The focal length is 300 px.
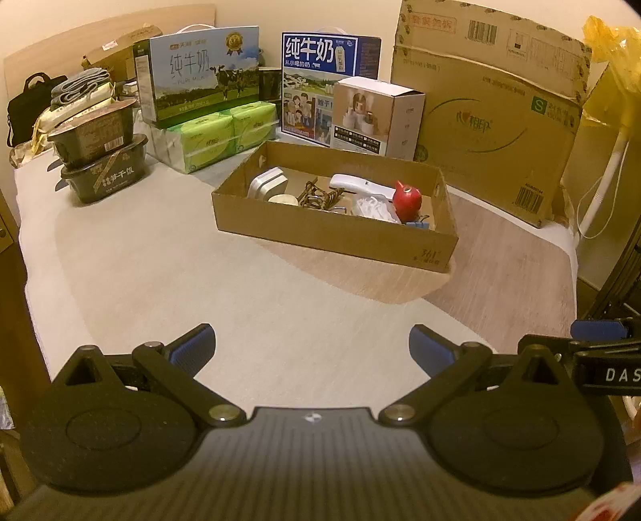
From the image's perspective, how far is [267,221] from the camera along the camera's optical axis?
15.54 inches

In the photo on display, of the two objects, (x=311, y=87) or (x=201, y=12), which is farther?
(x=201, y=12)

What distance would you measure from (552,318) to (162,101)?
0.78 metres

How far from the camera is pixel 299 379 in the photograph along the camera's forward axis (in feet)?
0.89

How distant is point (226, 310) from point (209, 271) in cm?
6.8

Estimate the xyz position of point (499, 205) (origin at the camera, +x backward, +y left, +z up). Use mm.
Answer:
(-523, -385, 100)

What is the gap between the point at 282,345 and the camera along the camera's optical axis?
29.7 cm

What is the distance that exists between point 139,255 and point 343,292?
0.957 feet

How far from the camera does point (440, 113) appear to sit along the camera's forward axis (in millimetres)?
507

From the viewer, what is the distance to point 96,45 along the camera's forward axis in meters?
0.90

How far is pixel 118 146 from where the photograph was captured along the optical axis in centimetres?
48.3

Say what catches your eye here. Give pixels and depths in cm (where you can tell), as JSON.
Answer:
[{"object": "dark coiled cord", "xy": [320, 195]}, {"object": "box stand milk cartons", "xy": [200, 78], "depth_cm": 51.9}, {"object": "white product box", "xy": [378, 116], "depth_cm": 46.8}, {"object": "red toy", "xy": [406, 199], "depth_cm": 41.5}, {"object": "shallow cardboard box", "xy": [320, 238], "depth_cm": 39.2}, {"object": "large cardboard carton", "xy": [488, 112], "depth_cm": 44.0}]

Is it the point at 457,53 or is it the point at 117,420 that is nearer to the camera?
the point at 117,420

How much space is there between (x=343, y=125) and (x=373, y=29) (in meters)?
0.82

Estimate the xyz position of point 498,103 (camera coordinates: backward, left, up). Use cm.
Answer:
(-41.6, -34.0, 27.5)

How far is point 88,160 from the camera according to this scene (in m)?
0.44

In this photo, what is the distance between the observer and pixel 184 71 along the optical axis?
48.2 cm

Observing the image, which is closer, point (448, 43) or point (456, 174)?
point (448, 43)
